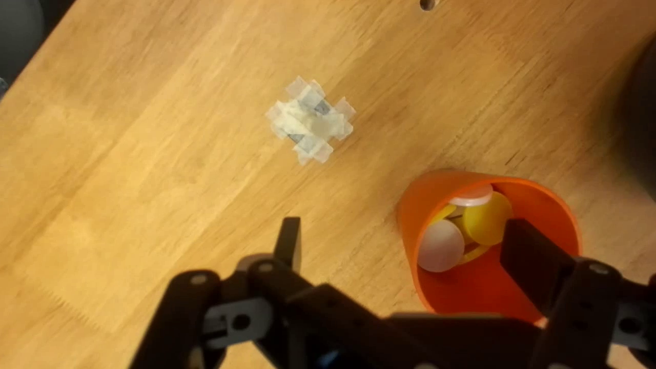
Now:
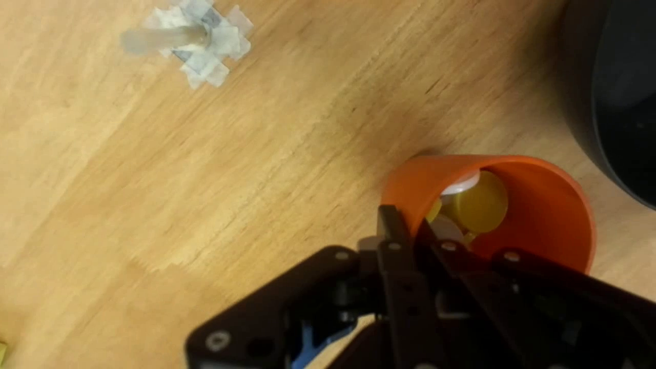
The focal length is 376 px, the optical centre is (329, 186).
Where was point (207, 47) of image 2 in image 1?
[316, 130]
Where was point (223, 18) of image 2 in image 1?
[332, 107]
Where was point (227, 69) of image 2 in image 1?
[332, 148]
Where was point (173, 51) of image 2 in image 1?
[288, 134]
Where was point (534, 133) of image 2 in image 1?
[608, 198]
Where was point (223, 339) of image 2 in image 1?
on the gripper
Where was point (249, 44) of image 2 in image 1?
[351, 127]
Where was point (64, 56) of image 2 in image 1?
[198, 141]
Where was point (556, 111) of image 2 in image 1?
[627, 178]
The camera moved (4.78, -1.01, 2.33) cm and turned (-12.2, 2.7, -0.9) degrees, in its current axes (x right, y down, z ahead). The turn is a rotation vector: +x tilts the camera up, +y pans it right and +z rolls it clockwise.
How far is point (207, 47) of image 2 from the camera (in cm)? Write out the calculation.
In image 1: (316, 130)
Lens distortion: small
Corrected for the turn = (316, 130) rotated by (12.2, -2.7, 0.9) degrees = (298, 43)
Shift in x = 298 − 207 = 91 px
Pixels from centre = 298 − 329 = -31 px
Depth = (focal length × move right − pixels from centre × move ahead) / shift = (376 × 4.78 − (-31) × 2.33) / 91 = (1797.28 − (-72.23)) / 91 = 1869.51 / 91 = 20.5 cm
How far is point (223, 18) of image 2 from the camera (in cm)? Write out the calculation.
In image 1: (332, 107)
Lens distortion: small
Corrected for the turn = (332, 107) rotated by (12.2, -2.7, 0.9) degrees = (316, 18)
Shift in x = 316 − 223 = 93 px
Pixels from centre = 316 − 329 = -13 px
Depth = (focal length × move right − pixels from centre × move ahead) / shift = (376 × 4.78 − (-13) × 2.33) / 93 = (1797.28 − (-30.29)) / 93 = 1827.57 / 93 = 19.7 cm
